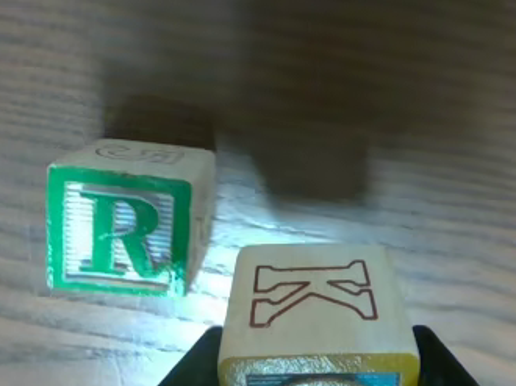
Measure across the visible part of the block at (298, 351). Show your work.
Actual size: about 2.9 cm
Endpoints: (221, 351), (416, 351)
Size in pixels = 416 - 221 = 195 px
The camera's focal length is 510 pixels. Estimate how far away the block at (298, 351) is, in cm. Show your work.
Distance from the camera = focal length * actual size / size in pixels = 510 * 2.9 / 195 = 7.6 cm
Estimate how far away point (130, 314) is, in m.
0.14
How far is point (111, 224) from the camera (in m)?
0.10
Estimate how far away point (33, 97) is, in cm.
12.8
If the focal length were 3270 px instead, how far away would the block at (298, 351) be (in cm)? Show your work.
Distance from the camera = focal length * actual size / size in pixels = 3270 * 2.9 / 195 = 48.6 cm
